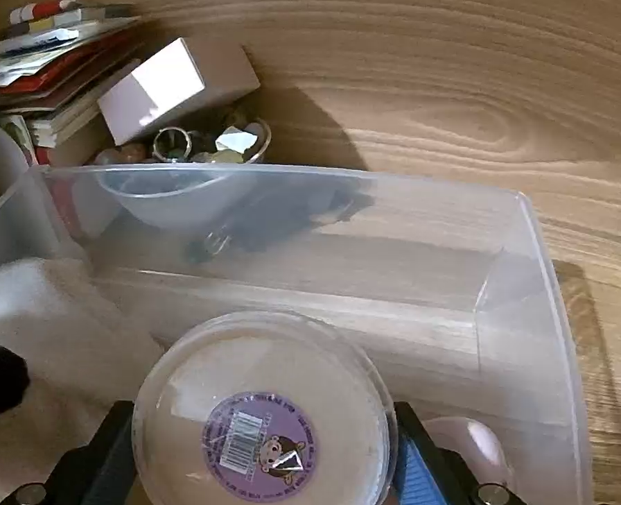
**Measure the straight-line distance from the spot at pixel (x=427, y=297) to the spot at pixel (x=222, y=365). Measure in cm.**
Estimated: 14.2 centimeters.

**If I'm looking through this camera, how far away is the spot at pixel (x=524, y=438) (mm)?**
Around 123 millimeters.

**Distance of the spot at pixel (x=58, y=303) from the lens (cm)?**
It's 12.9 centimeters away.

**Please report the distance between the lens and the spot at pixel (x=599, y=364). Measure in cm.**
Depth: 18.6 centimeters.

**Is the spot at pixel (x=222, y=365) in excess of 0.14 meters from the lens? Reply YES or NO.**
NO

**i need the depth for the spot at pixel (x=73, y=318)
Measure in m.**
Approximately 0.131 meters.

